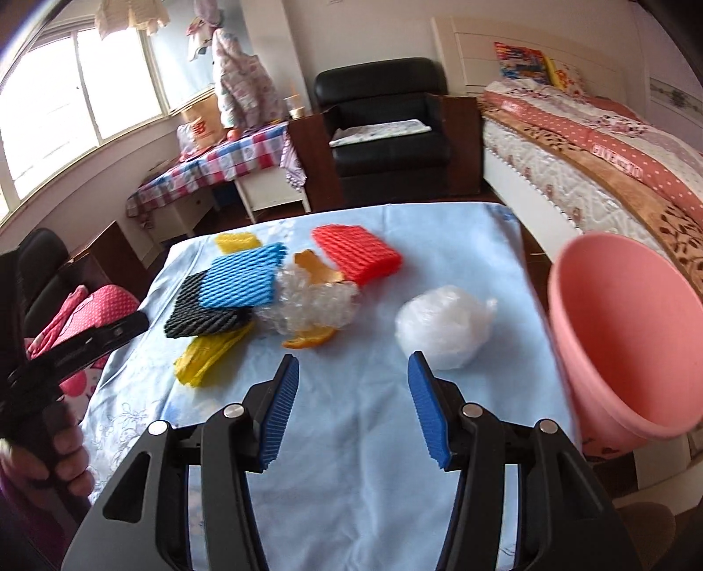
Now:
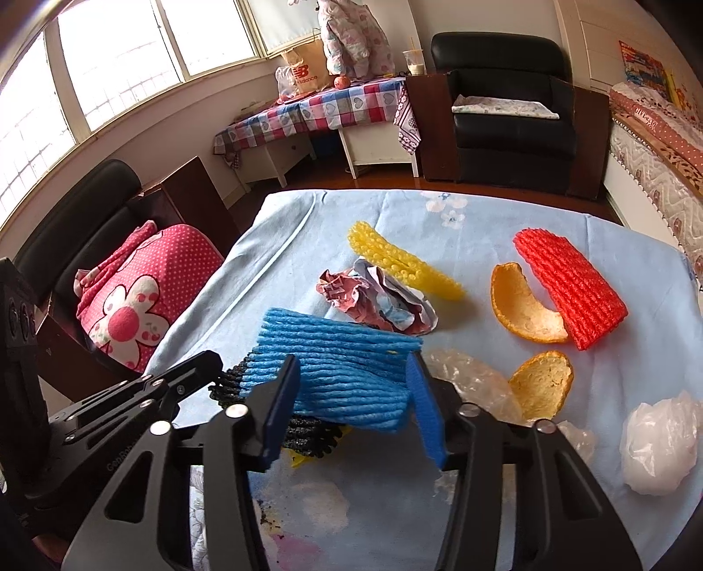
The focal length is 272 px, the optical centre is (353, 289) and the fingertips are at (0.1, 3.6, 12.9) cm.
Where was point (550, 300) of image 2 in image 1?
[335, 265]
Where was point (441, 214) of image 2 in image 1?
[278, 234]
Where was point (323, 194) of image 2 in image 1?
[207, 237]
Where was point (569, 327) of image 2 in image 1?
[345, 276]
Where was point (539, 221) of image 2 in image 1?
[343, 220]
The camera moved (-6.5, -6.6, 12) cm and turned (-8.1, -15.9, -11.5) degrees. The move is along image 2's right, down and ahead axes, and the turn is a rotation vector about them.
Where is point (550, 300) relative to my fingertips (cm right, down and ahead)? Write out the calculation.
In image 1: (335, 265)
Lens distortion: too large to triangulate
Depth by eye ~ 15.6 cm
Right of the camera ~ 14.1 cm
Down from the camera ~ 0.8 cm
From the fingertips = (right, down, depth) - fingertips = (14.1, 0.8, 15.6) - (0.1, 3.6, 12.9) = (14.0, -2.8, 2.7) cm
Between the fingers? no
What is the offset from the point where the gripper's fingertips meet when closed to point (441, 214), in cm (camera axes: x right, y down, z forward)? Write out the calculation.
In image 1: (278, 234)
Lens distortion: too large to triangulate
Depth by eye ~ 24.4 cm
Right of the camera ~ 8.5 cm
Down from the camera ~ -7.2 cm
From the fingertips = (right, down, depth) - fingertips = (8.5, -7.2, 24.4) - (0.1, 3.6, 12.9) = (8.4, -10.8, 11.5) cm
Between the fingers? no
